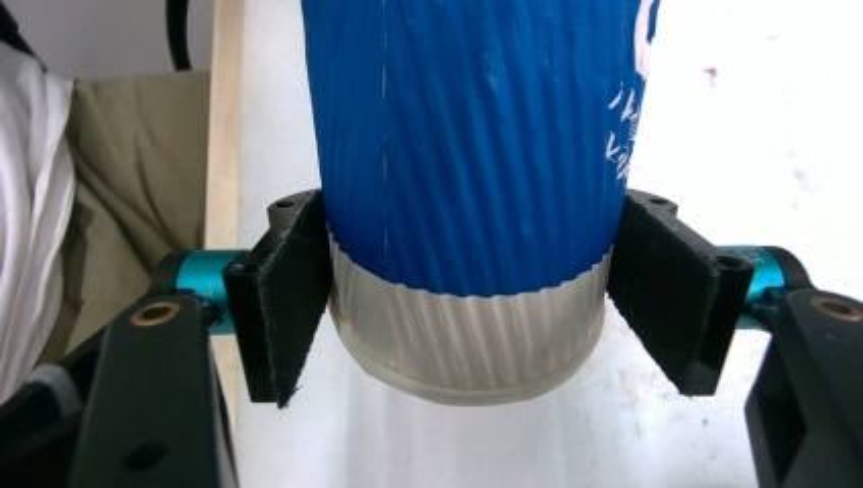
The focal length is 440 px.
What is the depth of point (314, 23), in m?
0.072
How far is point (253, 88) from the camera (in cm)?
20.8
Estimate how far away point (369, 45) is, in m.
0.065
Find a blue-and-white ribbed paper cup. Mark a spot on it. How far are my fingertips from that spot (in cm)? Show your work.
Where the fingertips would meet: pixel (466, 269), depth ~ 11.2 cm
Blue-and-white ribbed paper cup: pixel (477, 94), depth ~ 6.4 cm
Ahead = object depth - fingertip depth = 6.4 - 11.2 = -4.8 cm
Right of the fingertips ~ -0.2 cm
Down from the fingertips ~ -2.8 cm
Straight-line distance = sqrt(ahead**2 + right**2 + down**2) = sqrt((-4.8)**2 + (-0.2)**2 + (-2.8)**2) = 5.6 cm
